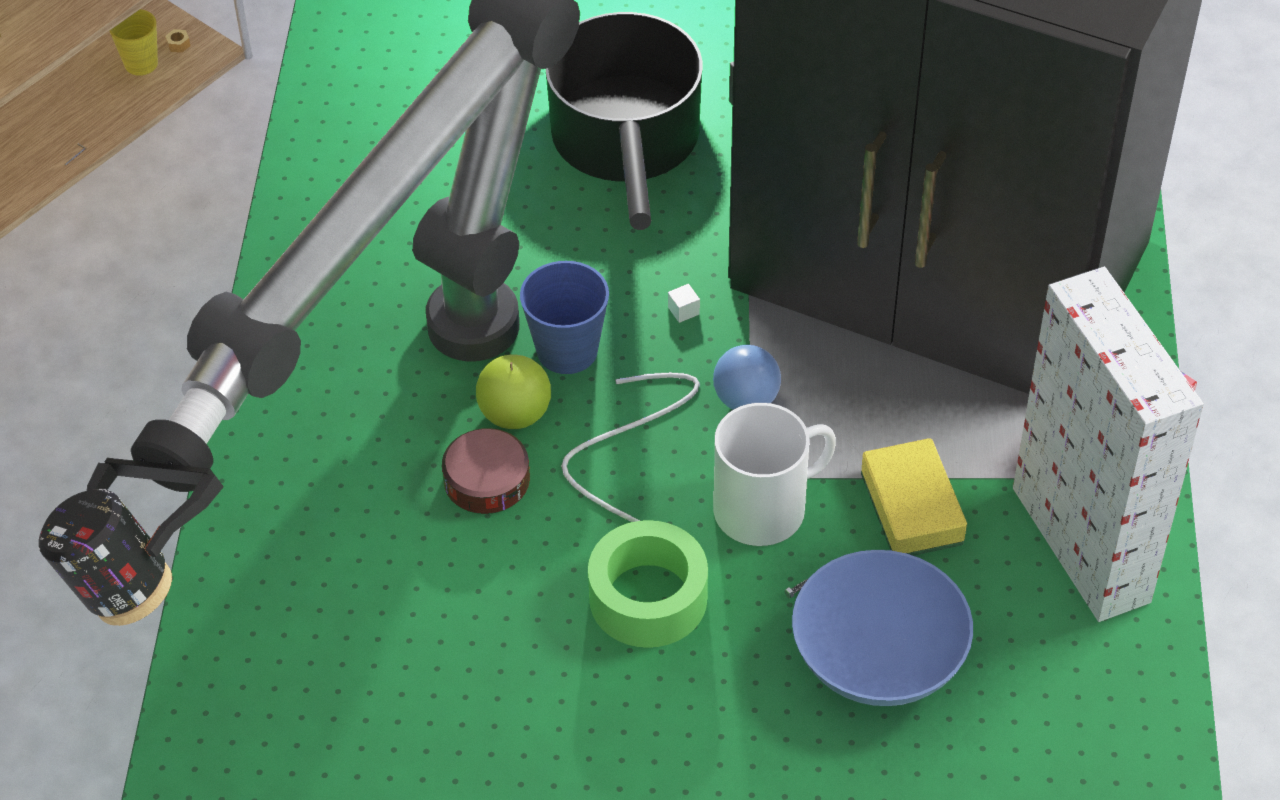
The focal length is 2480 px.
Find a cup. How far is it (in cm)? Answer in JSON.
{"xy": [565, 314], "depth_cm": 255.0}
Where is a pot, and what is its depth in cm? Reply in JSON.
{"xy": [636, 98], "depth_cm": 277.3}
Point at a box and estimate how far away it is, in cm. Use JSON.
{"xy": [1104, 442], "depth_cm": 218.5}
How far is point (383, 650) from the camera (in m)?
2.318
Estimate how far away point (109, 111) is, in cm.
368.0
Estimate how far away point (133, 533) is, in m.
2.171
